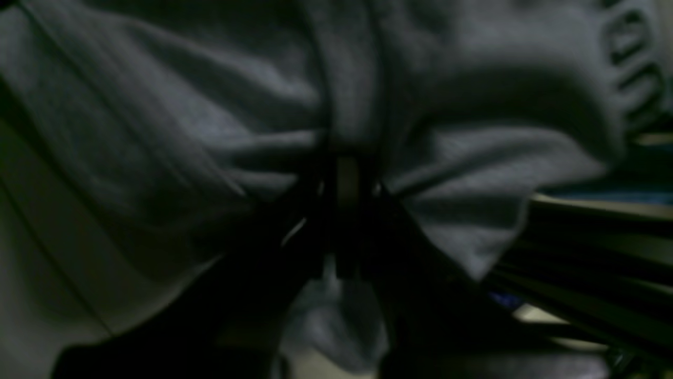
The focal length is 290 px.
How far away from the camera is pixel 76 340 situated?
4.06 inches

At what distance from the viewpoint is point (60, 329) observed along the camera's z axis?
101 mm
